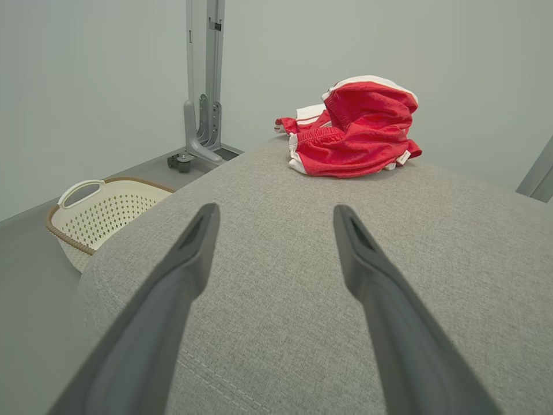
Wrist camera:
[request] Which sits in front relative to the camera, pixel (222, 105) or pixel (0, 398)?
[reply] pixel (0, 398)
[request] What's the 3D distance pixel (89, 230) to the garment at pixel (357, 130) in cm? Digits only.
[reply] 65.8
[request] Estimate how far from the lens the garment at pixel (357, 130) is. [cm] Digits only.
[reply] 37.7
[request] What's the camera's distance to pixel (456, 319) in cm? Digits only.
[reply] 23.5
[request] At what distance from the camera does pixel (255, 176) appear in cm? Digits only.
[reply] 38.5
[request] Where along the depth axis is pixel (262, 31), counting from the camera in cm? Digits only.
[reply] 83.8
